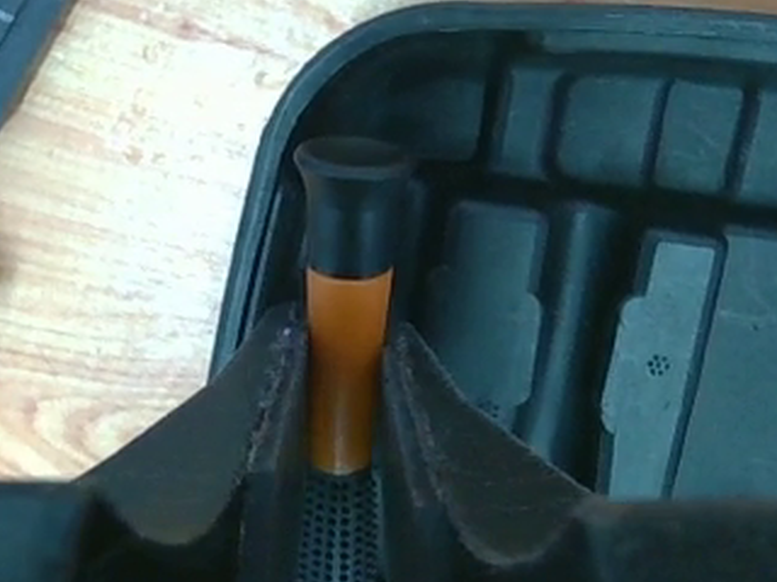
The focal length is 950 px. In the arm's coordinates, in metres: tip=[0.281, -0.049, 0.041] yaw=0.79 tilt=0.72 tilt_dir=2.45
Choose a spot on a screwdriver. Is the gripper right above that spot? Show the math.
Screwdriver: pixel (350, 175)
Spot straight below the gripper: (343, 339)
Gap right in the picture ≈ 0.003 m
Gap up in the picture ≈ 0.028 m
Picture right, in the arm's axes = (cos(yaw), sin(yaw)) = (cos(0.79), sin(0.79)) = (0.704, 0.710)
Picture up, in the arm's axes = (-sin(yaw), cos(yaw)) = (-0.710, 0.704)
Move = gap right × picture right + gap up × picture up = 0.003 × (0.704, 0.710) + 0.028 × (-0.710, 0.704) = (-0.018, 0.022) m
Target = tip + move = (0.281, -0.049) + (-0.018, 0.022) = (0.263, -0.027) m
Distance to move = √((-0.018)² + 0.022²) = 0.028 m
Lined up (within 0.02 m)? 0.028 ≥ 0.02, so no
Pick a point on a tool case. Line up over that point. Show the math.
Tool case: pixel (746, 430)
Spot straight below the gripper: (343, 339)
Gap right in the picture ≈ 0.068 m
Gap up in the picture ≈ -0.016 m
Picture right, in the arm's axes = (cos(yaw), sin(yaw)) = (cos(0.79), sin(0.79)) = (0.704, 0.710)
Picture up, in the arm's axes = (-sin(yaw), cos(yaw)) = (-0.710, 0.704)
Move = gap right × picture right + gap up × picture up = 0.068 × (0.704, 0.710) + (-0.016) × (-0.710, 0.704) = (0.059, 0.037) m
Target = tip + move = (0.281, -0.049) + (0.059, 0.037) = (0.340, -0.012) m
Distance to move = √(0.059² + 0.037²) = 0.070 m
Lined up before the move (within 0.02 m)? 0.070 ≥ 0.02, so no
